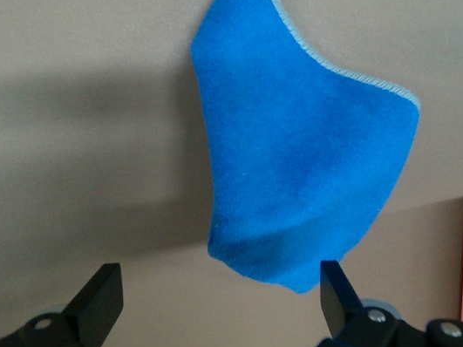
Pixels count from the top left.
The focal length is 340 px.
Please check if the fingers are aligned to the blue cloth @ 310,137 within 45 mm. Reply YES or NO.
NO
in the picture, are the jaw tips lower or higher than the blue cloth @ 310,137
The jaw tips are lower in the picture.
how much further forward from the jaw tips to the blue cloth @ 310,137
Estimated 32 mm.
